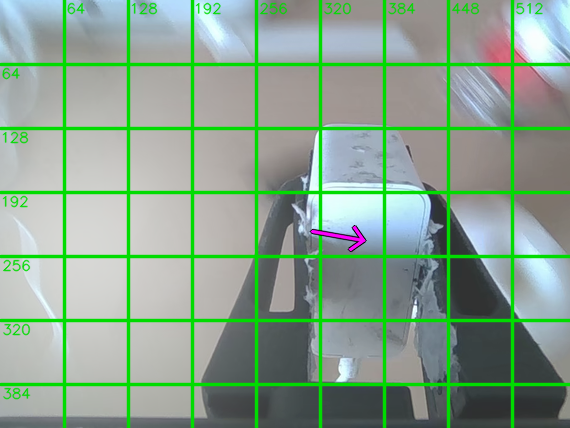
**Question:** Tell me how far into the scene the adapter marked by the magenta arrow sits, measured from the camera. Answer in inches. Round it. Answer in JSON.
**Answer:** {"answer_in": 4}

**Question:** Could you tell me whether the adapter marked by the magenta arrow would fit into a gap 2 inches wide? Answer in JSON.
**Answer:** {"answer": true}

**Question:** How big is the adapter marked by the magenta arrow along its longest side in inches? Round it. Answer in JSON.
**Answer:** {"answer_in": 3}

